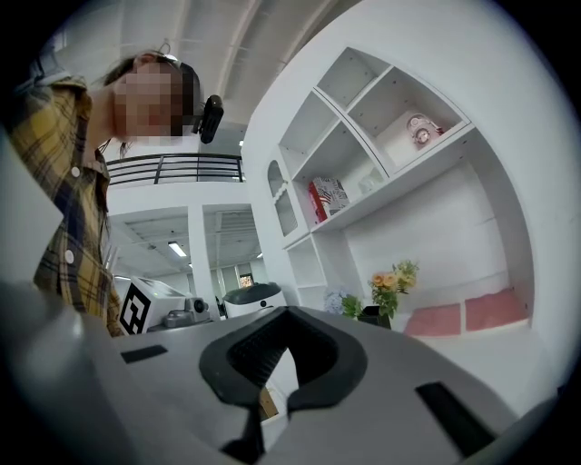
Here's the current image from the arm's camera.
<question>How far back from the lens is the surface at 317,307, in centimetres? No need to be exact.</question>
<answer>80</answer>
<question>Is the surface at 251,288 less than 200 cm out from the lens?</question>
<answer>Yes</answer>
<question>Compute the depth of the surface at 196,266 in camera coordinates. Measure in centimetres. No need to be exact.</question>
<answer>149</answer>
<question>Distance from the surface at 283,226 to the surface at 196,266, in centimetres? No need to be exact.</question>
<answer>138</answer>
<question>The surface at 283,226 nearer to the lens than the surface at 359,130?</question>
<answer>No</answer>
